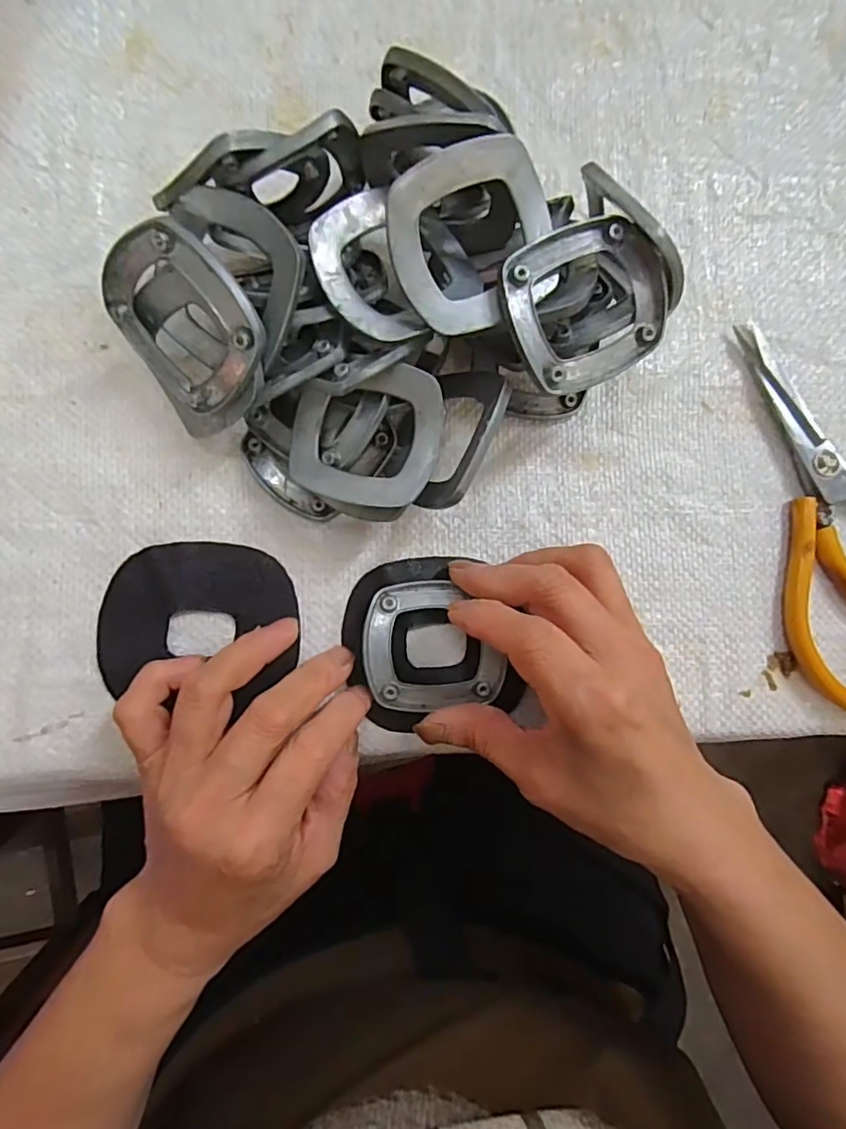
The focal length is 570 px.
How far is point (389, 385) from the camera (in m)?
0.224
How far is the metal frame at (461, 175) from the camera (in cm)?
20.6
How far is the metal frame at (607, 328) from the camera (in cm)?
21.5
